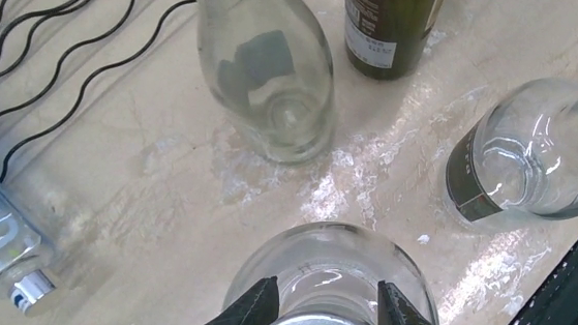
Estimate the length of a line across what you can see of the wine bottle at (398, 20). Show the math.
Real size ≈ 6.7 cm
Edges: (345, 20), (434, 20)
Size in pixels = 434 - 345 = 89 px
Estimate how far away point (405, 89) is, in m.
0.422
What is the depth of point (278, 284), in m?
0.151
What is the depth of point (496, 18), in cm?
43.2
